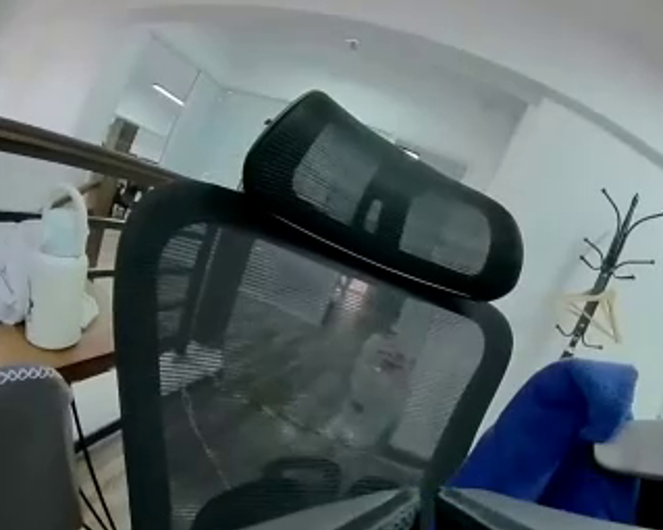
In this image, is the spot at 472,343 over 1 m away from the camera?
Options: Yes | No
No
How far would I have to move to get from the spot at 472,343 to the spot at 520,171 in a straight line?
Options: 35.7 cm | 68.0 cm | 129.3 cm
129.3 cm
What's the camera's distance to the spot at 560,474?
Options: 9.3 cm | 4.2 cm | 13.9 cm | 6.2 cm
9.3 cm
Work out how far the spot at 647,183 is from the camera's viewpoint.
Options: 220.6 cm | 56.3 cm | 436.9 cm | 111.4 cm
111.4 cm
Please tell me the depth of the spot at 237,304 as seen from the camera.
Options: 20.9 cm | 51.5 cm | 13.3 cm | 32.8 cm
32.8 cm
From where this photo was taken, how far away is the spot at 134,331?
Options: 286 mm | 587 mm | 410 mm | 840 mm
286 mm
